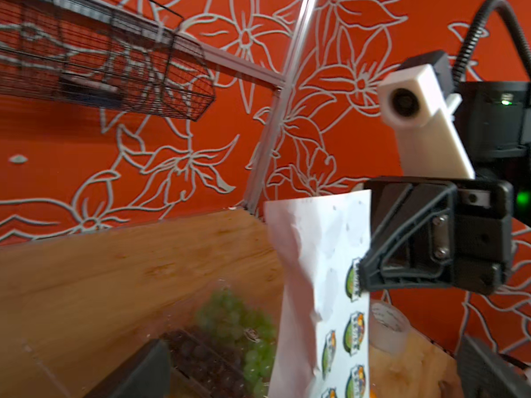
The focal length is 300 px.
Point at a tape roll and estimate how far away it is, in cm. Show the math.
Location: (389, 322)
Edges: (380, 349), (393, 306)
Size in the image = sqrt((393 - 380)^2 + (349 - 306)^2) = 45 px
True size ≈ 8.8 cm
Depth = focal length * true size / size in the image = 300 * 8.8 / 45 = 58.7 cm
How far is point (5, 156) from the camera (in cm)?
45.9
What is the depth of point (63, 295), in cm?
44.4
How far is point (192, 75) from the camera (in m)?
0.658
